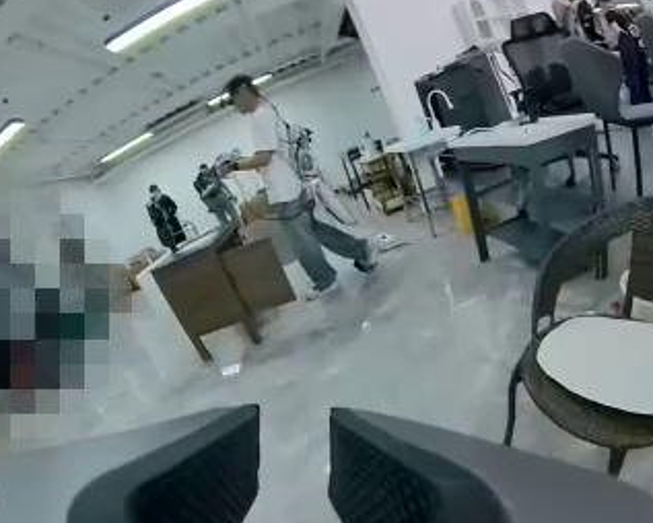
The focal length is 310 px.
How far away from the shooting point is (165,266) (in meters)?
1.810

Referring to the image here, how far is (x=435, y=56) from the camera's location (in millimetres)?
3239

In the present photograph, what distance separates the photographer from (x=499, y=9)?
10.395 ft

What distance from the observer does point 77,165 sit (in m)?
3.969

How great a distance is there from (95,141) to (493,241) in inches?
215.64

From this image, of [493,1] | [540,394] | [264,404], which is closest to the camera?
[540,394]

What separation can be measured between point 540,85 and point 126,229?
5.317m

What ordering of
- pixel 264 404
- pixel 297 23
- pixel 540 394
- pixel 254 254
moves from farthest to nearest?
pixel 297 23, pixel 254 254, pixel 264 404, pixel 540 394

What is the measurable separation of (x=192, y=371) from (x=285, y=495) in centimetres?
129.9

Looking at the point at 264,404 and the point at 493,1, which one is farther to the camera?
the point at 493,1

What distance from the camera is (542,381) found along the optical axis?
60.8 centimetres

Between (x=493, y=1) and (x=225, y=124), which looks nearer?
(x=493, y=1)

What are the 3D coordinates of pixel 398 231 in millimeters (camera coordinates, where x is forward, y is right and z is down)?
(3032, 710, -293)

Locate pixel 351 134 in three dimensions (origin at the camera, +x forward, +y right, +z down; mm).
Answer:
(4795, 413, -2032)

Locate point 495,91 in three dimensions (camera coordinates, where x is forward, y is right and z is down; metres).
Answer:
(2.422, 1.526, -1.502)

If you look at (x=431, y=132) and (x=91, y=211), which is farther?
(x=91, y=211)

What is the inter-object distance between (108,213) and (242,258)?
12.313ft

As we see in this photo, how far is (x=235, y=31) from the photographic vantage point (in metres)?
3.423

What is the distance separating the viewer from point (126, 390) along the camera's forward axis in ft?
6.635

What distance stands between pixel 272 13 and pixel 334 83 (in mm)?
1592

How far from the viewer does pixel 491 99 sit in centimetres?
245.6

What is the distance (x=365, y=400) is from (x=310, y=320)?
34.86 inches

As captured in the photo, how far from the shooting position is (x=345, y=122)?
15.631 ft
